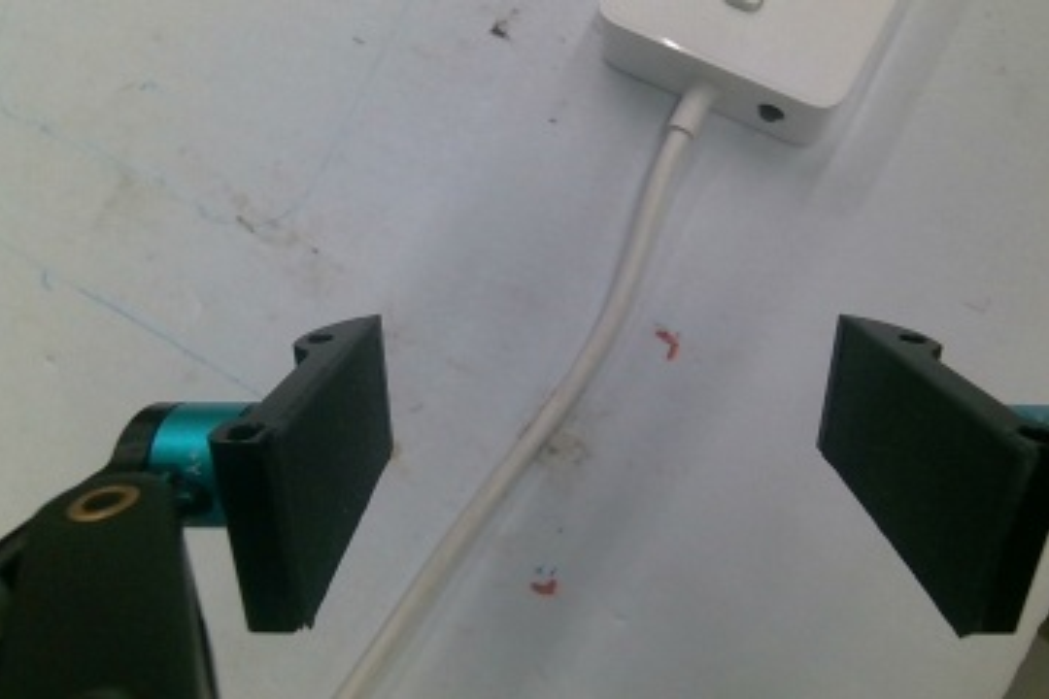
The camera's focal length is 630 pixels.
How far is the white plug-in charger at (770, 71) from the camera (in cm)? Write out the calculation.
Real size ~ 8.0 cm
Edges: (625, 71), (866, 71)
Size in pixels = 866 - 625 = 241 px
Depth = focal length * real size / size in pixels = 630 * 8.0 / 241 = 20.9 cm
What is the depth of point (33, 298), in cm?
26.3
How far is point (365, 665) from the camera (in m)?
0.229
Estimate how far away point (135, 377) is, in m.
0.254
